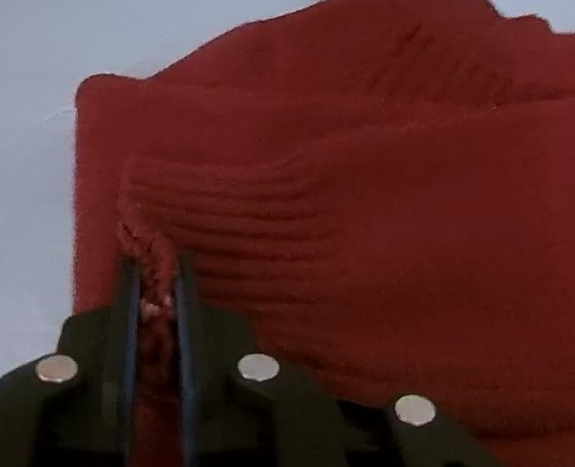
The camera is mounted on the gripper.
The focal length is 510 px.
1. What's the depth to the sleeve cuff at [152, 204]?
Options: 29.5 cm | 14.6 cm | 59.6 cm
14.6 cm
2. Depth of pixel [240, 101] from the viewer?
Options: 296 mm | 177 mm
177 mm
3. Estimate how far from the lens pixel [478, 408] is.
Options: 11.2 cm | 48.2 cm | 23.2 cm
11.2 cm
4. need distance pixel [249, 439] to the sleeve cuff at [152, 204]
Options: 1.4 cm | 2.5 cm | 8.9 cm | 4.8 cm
8.9 cm
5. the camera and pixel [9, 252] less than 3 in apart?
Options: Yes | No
No
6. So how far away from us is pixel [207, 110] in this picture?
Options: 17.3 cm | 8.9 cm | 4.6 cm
17.3 cm
